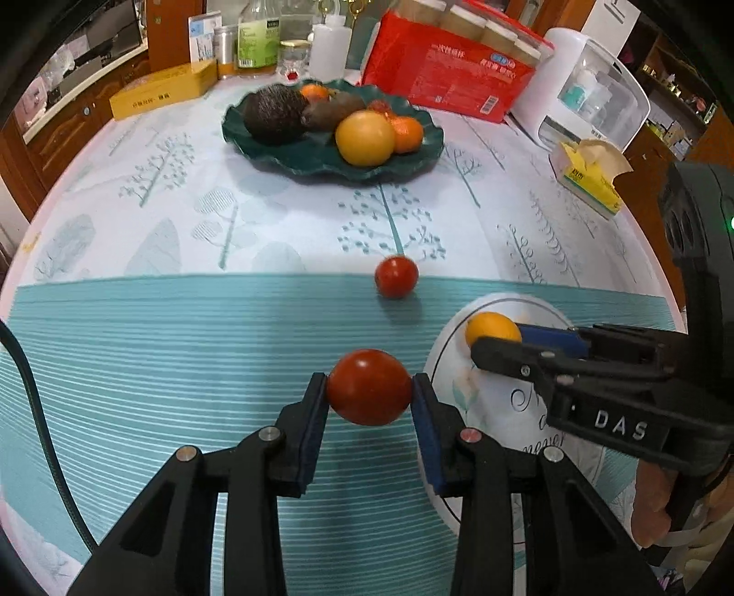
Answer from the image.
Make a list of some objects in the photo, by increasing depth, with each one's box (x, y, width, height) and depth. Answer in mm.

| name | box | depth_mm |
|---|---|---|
| white oval placemat | [418, 293, 186, 277] | 163 |
| brown avocado | [242, 83, 67, 62] | 189 |
| dark green plate | [222, 80, 222, 101] | 228 |

